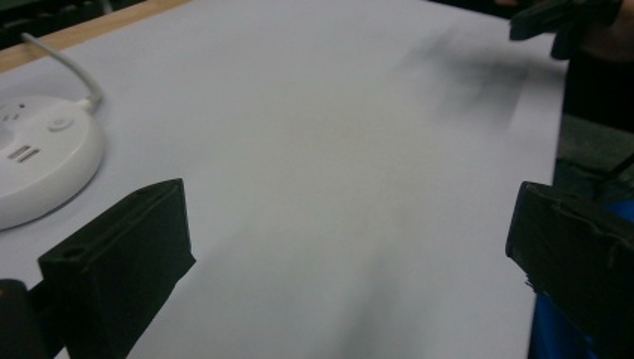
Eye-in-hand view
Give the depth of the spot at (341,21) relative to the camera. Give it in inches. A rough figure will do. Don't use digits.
eighteen inches
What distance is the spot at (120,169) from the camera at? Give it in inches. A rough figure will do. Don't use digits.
ten inches
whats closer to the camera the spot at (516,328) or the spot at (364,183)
the spot at (516,328)
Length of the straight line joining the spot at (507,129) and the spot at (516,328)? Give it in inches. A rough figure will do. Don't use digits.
eight inches
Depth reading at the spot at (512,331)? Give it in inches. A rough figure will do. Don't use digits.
seven inches
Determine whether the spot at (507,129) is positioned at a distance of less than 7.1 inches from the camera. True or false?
false
